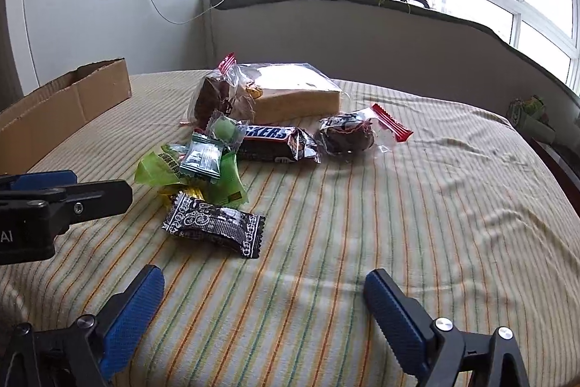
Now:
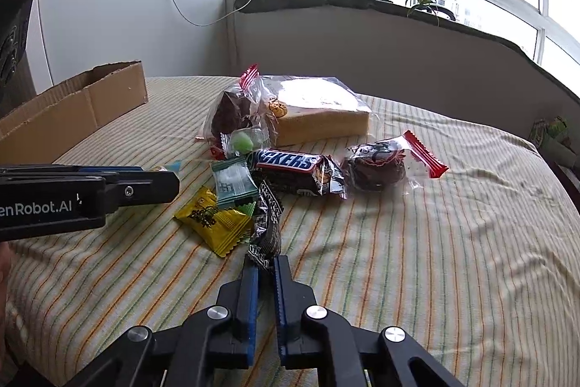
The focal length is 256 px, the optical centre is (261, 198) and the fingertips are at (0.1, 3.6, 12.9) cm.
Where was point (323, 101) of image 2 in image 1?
[297, 83]
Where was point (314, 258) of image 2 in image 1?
[295, 211]
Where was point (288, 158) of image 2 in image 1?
[265, 130]
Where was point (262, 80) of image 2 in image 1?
[239, 67]
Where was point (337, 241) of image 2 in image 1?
[315, 197]
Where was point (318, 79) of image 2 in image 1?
[292, 64]
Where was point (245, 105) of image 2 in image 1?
[224, 89]
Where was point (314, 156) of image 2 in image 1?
[289, 128]
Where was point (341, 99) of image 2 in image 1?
[313, 81]
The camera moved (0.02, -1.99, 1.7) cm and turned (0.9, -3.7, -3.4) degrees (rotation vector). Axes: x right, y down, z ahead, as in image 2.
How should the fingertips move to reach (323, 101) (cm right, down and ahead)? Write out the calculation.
In image 1: (297, 83)
Lens distortion: too large to triangulate
Estimated depth ≈ 21.8 cm
Right of the camera ≈ 5.7 cm
Down from the camera ≈ -8.8 cm
From the fingertips = (right, down, depth) - fingertips = (5.7, -8.8, 21.8) - (0.1, 3.6, 12.9) = (5.6, -12.4, 8.9) cm
Would closing now pinch that exact spot? no
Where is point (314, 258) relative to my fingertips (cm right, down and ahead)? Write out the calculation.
In image 1: (295, 211)
Lens distortion: small
With the camera's turn undone = (295, 211) rotated by (-0.9, 3.7, 3.4) degrees = (311, 218)
Disparity in y = 218 - 258 = -40 px
Pixels from centre = 218 - 198 = 20 px
Depth = (focal length * move down - pixels from centre * move ahead) / disparity = (256 * (-1.99) - 20 * 1.7) / (-40) = (-509.44 - 34) / (-40) = -543.44 / (-40) = 13.6 cm
Right of the camera = (x - centre x) * depth / focal length = (314 - 261) * 13.6 / 256 = 2.8 cm
Down from the camera = (y - centre y) * depth / focal length = (258 - 198) * 13.6 / 256 = 3.2 cm
From the fingertips = (right, down, depth) - fingertips = (2.8, 3.2, 13.6) - (0.1, 3.6, 12.9) = (2.7, -0.4, 0.7) cm
Would closing now pinch that exact spot? maybe
